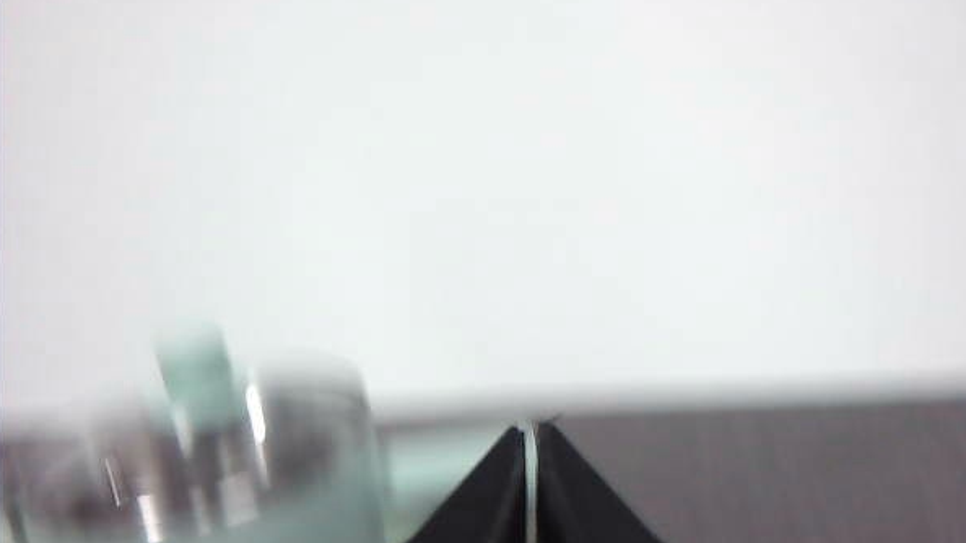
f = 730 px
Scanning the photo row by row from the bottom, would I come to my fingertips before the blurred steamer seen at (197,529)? No.
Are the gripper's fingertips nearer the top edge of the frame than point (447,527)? Yes.
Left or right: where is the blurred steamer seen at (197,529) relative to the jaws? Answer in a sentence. With the gripper as reference, the blurred steamer seen at (197,529) sits to the left.
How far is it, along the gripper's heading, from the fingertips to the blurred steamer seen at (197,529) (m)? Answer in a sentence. The blurred steamer seen at (197,529) lies ahead of the gripper tips, along the gripper axis, by 0.134 meters.
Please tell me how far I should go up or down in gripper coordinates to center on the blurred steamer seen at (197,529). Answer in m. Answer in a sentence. For the arm to point straight at the blurred steamer seen at (197,529), its up/down shift in the end effector's frame is 0.129 meters down.
